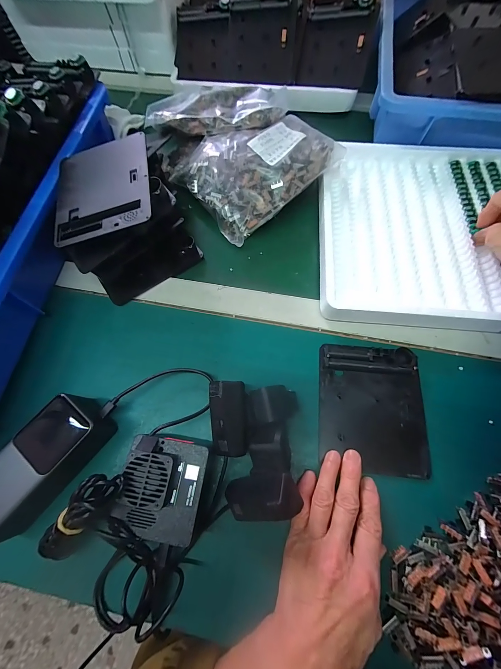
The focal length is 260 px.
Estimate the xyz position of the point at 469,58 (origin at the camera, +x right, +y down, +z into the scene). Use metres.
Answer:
(0.298, -0.376, 0.354)

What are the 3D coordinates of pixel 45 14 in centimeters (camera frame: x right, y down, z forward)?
(-37.5, -58.4, 47.4)

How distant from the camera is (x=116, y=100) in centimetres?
49.3

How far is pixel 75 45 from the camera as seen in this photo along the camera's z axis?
1.710 feet

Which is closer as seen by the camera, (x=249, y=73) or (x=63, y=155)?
(x=63, y=155)

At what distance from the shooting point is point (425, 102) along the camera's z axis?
361mm

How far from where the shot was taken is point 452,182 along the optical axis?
1.233ft

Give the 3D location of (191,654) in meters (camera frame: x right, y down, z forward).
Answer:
(-0.053, 0.291, 0.237)

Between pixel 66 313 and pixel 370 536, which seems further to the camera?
pixel 66 313

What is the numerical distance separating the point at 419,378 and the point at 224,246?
0.296 metres

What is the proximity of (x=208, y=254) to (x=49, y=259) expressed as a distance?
7.75 inches

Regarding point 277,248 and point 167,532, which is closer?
point 167,532

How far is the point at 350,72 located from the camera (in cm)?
42.8

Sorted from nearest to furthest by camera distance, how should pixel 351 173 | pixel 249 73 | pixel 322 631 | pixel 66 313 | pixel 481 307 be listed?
pixel 322 631 < pixel 481 307 < pixel 66 313 < pixel 351 173 < pixel 249 73

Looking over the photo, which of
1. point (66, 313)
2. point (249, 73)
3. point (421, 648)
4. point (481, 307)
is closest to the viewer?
point (421, 648)

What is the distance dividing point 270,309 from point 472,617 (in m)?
0.323

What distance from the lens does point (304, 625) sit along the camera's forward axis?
19.3cm

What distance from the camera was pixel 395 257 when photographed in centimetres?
32.7

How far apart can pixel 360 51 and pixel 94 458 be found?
69.8cm

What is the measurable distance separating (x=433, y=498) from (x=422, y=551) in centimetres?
4.8

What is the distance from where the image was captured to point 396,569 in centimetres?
23.1

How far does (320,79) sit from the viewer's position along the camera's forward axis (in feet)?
1.449

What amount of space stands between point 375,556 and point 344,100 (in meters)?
0.620
